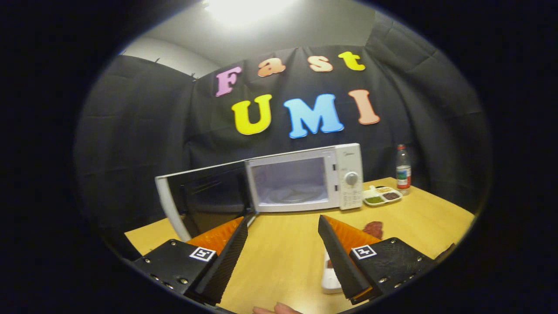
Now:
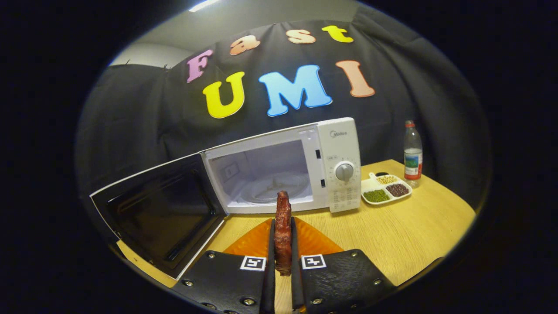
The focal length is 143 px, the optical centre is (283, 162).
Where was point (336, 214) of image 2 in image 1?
[345, 211]
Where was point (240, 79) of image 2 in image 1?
[268, 101]
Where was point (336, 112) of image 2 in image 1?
[346, 137]
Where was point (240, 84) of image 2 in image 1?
[267, 106]
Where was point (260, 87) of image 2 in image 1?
[284, 111]
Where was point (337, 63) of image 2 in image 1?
[350, 93]
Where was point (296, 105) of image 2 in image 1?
[314, 130]
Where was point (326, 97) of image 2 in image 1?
[339, 124]
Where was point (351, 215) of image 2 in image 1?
[356, 212]
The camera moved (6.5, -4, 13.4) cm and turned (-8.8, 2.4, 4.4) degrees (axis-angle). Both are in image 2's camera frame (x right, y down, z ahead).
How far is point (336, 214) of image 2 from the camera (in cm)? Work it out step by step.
Match in image 1: (345, 211)
Lens distortion: too large to triangulate
Depth by eye ~ 30.4 cm
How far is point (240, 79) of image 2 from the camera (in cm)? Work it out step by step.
Match in image 1: (268, 101)
Lens distortion: too large to triangulate
Depth by eye ~ 68.2 cm
